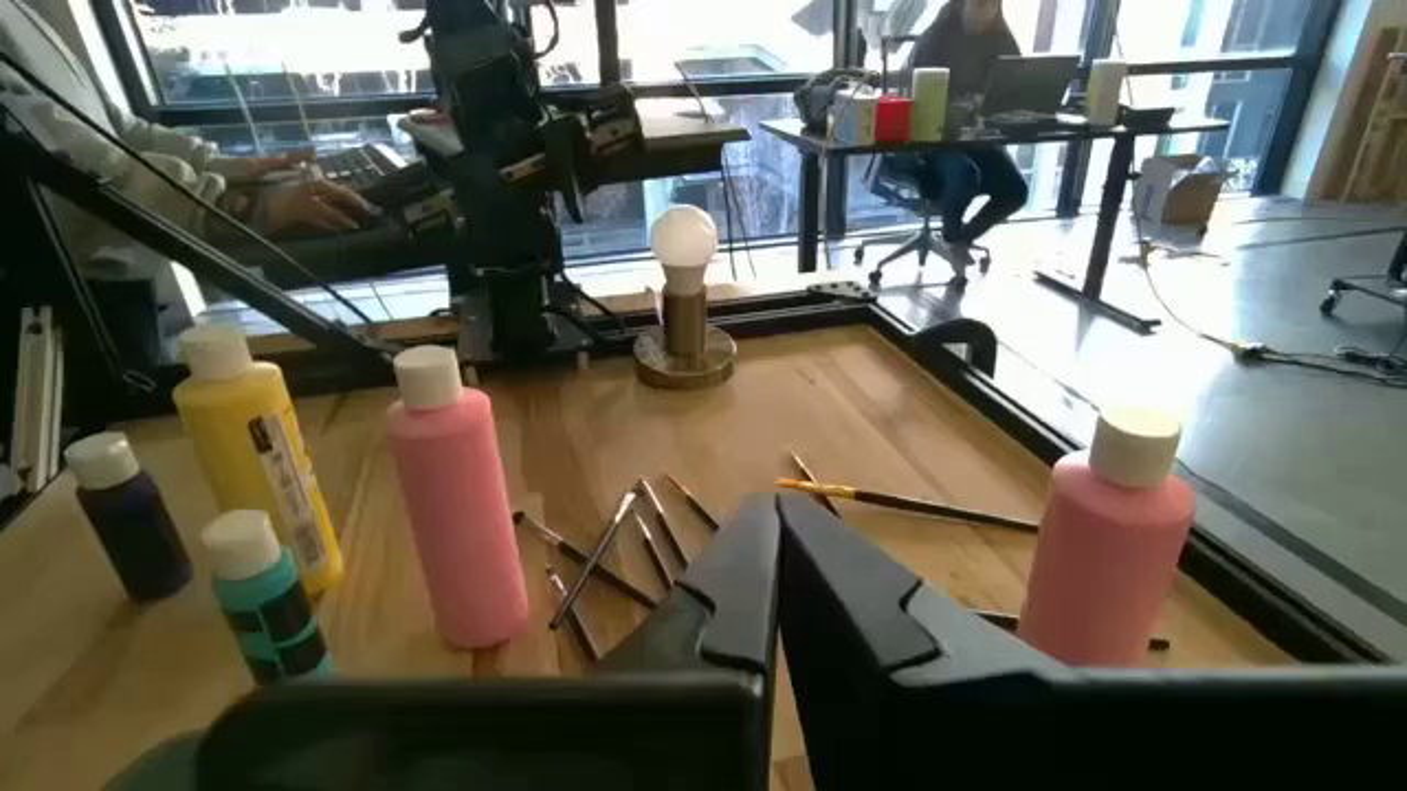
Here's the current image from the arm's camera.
Were the wrist camera rolled upside down about its lens axis, would the tall pink bottle at 442,414 show up to the left or right of the cap at 1135,431? Return JSON.
Answer:
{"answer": "right"}
Which horizontal direction in the camera image points from the tall pink bottle at 442,414 toward the cap at 1135,431: left or right? Return JSON.
Answer:
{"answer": "right"}
